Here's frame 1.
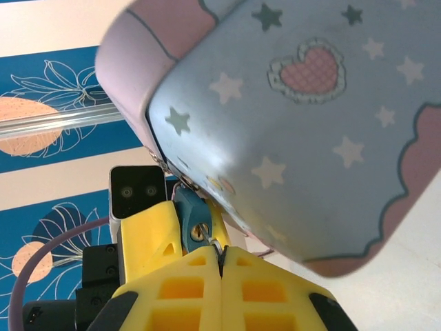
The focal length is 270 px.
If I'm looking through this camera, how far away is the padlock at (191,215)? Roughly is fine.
around 112 millimeters
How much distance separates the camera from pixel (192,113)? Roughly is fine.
around 62 millimeters
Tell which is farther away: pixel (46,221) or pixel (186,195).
pixel (46,221)
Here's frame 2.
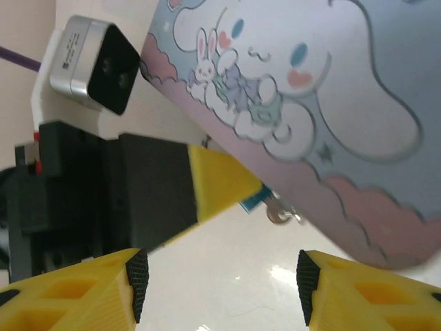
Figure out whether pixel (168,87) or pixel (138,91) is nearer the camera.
pixel (168,87)
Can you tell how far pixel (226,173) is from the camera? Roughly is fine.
around 128 millimeters
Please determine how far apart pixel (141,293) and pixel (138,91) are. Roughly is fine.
around 280 millimeters
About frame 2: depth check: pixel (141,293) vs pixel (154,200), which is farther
pixel (154,200)
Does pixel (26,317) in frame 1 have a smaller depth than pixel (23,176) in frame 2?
no
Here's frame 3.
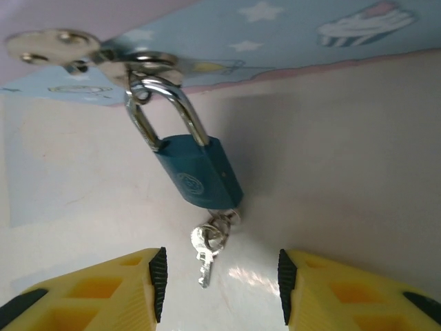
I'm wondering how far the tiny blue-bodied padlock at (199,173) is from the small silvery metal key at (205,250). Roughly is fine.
around 46 millimeters
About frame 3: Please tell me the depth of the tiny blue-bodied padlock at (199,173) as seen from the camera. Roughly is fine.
around 83 millimeters
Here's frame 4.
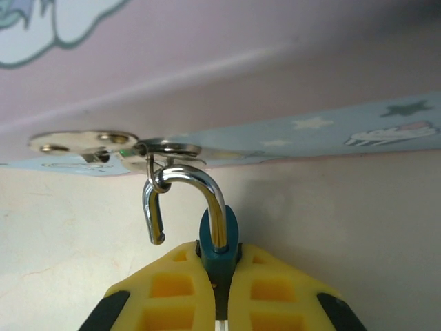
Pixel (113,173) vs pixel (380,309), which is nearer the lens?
pixel (380,309)
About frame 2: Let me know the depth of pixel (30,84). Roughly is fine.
around 612 millimeters
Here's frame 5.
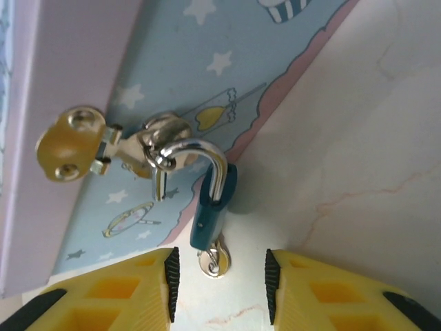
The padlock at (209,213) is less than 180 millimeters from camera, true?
yes
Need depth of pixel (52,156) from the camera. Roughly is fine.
around 61 millimeters
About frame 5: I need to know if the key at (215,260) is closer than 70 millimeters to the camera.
no
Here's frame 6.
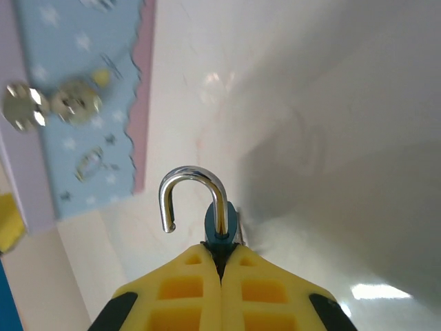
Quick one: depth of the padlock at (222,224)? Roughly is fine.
around 91 millimeters
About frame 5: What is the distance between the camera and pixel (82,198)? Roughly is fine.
around 80 millimeters
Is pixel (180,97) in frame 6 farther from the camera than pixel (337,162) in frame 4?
yes
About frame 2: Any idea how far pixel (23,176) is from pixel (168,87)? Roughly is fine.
around 83 millimeters
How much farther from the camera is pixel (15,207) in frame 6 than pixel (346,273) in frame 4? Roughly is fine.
180 millimeters
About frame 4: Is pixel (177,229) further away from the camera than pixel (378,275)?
yes
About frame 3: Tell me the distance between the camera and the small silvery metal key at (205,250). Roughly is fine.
around 114 millimeters
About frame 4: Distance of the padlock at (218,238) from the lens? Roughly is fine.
around 73 millimeters
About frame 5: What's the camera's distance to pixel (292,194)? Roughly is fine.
around 93 millimeters
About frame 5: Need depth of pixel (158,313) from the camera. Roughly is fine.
around 68 millimeters
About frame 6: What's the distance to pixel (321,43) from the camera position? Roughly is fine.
around 76 millimeters
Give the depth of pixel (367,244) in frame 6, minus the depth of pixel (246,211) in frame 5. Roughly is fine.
-27 millimeters
